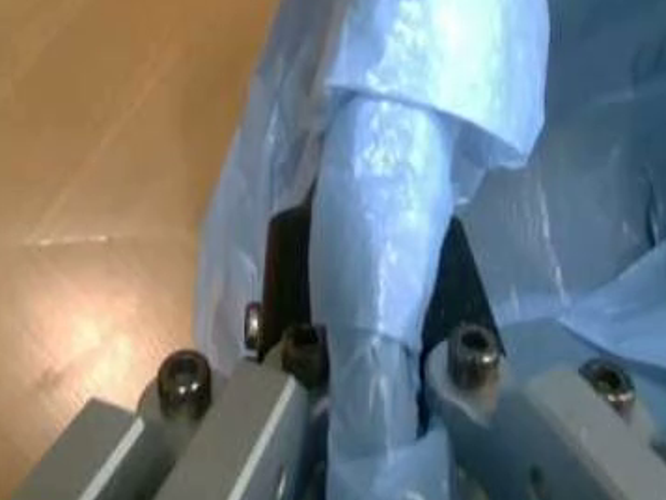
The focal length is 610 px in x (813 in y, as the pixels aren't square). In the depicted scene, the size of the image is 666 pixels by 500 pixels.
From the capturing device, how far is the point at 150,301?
0.811 m

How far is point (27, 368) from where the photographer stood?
763 millimetres

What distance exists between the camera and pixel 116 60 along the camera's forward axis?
0.849 metres

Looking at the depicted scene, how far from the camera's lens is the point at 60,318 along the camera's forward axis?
30.76 inches

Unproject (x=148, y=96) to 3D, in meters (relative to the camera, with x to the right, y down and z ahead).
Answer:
(-0.267, -0.168, 0.853)

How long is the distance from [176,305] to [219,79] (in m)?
0.258

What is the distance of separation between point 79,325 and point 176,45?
0.330 m

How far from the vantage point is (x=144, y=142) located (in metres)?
0.842

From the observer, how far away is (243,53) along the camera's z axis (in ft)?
2.933

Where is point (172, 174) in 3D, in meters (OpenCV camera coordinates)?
(-0.227, -0.081, 0.844)

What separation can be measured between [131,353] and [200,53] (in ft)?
1.119

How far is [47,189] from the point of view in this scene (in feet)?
2.628

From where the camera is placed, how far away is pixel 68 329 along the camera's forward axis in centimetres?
78.1

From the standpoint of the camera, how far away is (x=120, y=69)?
84.9cm

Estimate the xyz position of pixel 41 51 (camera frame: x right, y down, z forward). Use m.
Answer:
(-0.413, -0.212, 0.826)
